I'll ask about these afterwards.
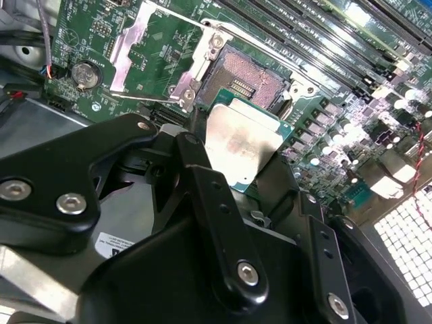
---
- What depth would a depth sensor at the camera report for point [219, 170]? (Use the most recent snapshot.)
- Estimated at 15.8cm.
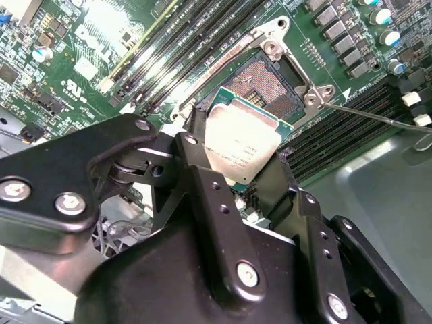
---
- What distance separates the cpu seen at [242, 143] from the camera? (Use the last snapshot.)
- Looks like 14.5cm.
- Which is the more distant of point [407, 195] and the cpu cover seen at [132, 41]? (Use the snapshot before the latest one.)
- Probably point [407, 195].
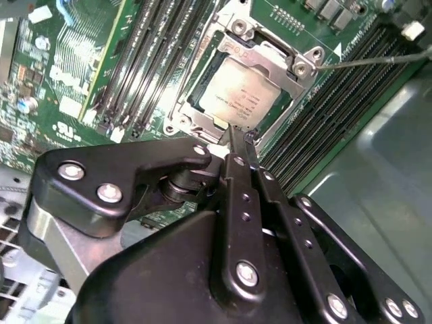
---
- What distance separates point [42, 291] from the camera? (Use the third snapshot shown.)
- That's 21.2cm.
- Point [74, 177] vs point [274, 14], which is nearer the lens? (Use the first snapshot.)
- I'd say point [74, 177].
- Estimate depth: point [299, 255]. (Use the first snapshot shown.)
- I'd estimate 8.7cm.
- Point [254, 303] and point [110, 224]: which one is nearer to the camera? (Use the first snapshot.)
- Looks like point [254, 303].
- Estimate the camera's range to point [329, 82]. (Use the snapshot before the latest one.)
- Close to 18.1cm.
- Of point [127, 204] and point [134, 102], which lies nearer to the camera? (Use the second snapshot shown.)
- Going with point [134, 102].
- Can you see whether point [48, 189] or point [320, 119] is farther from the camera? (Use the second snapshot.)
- Point [320, 119] lies farther out.
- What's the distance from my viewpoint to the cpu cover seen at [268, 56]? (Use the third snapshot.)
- Close to 15.2cm.
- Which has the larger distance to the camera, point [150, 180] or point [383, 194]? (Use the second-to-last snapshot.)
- Point [383, 194] is more distant.
